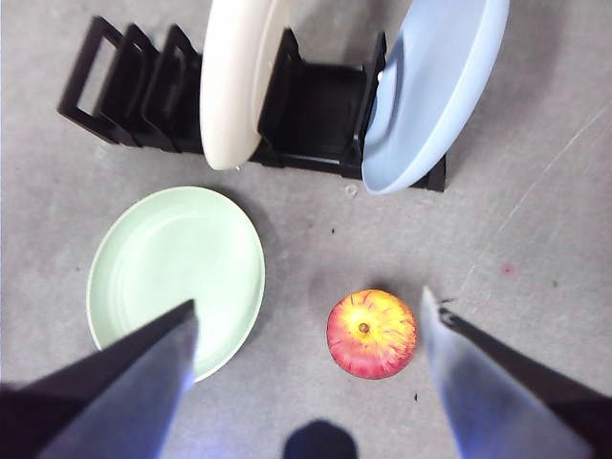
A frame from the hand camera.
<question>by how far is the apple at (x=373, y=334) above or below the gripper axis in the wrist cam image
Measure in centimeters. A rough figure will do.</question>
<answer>Viewed through the wrist-mounted camera, the apple at (x=373, y=334) is displaced vertically from the gripper's boresight by 12 centimetres down.</answer>
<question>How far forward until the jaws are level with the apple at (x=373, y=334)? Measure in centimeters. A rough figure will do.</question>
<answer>The approach depth from the fingertips to the apple at (x=373, y=334) is about 16 centimetres.</answer>
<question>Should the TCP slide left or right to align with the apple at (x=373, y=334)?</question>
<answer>To grasp the apple at (x=373, y=334), the jaws have to slide right.</answer>
